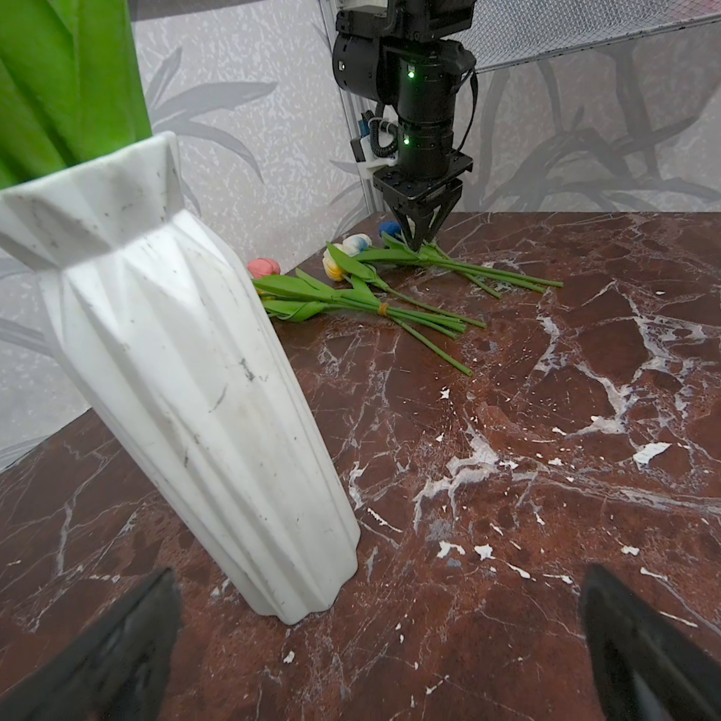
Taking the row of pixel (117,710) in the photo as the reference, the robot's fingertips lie above it.
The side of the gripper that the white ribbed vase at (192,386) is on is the left.
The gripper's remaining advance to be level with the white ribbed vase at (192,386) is 0.077 meters.
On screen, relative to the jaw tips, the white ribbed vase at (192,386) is higher.
